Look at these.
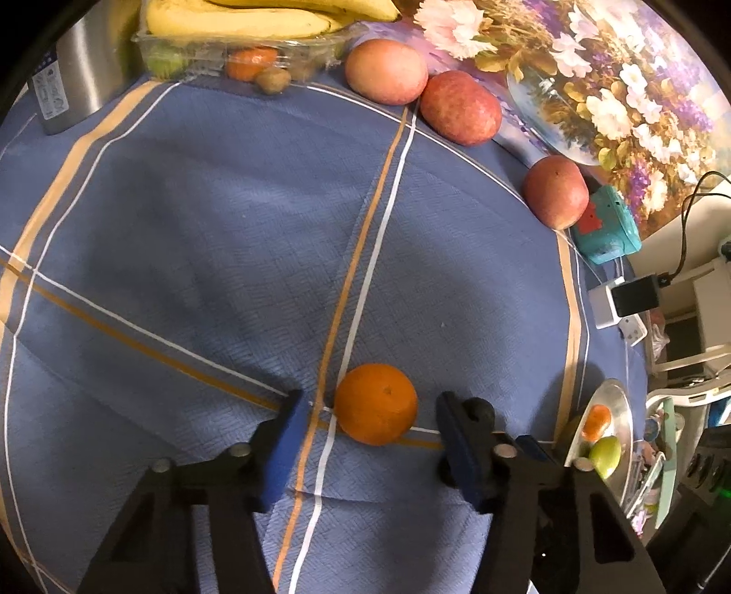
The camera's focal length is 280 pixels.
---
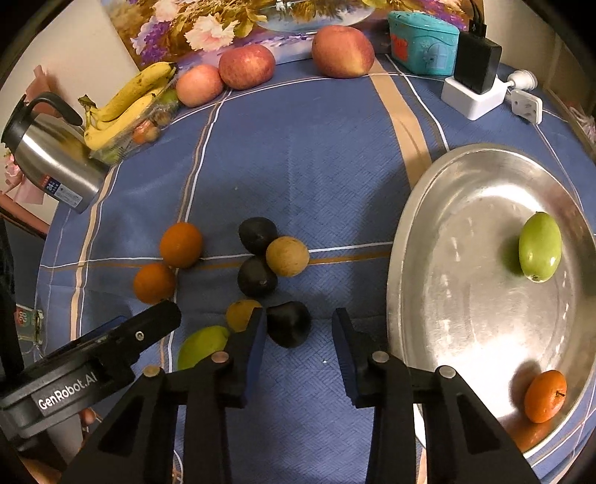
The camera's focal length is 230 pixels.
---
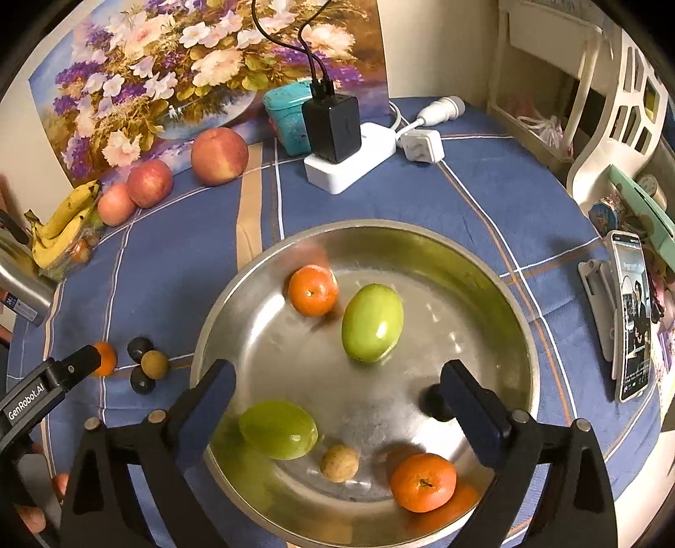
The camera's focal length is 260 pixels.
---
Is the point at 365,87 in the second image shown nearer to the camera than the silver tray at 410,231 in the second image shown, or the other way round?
The silver tray at 410,231 in the second image shown, it seems.

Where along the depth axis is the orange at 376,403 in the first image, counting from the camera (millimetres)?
It's 109 millimeters away.

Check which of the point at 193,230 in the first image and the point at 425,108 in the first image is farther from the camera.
My answer is the point at 425,108 in the first image.

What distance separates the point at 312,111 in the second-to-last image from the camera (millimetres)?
Estimated at 197 millimeters.

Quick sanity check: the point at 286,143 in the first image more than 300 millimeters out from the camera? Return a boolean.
false

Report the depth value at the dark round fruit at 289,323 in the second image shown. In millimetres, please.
I'd estimate 123 millimeters.

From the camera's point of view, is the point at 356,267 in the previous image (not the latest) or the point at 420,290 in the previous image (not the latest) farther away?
It would be the point at 356,267 in the previous image (not the latest).

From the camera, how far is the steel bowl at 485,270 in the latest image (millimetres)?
The depth is 165 millimeters.

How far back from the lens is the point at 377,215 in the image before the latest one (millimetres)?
149 millimeters from the camera.

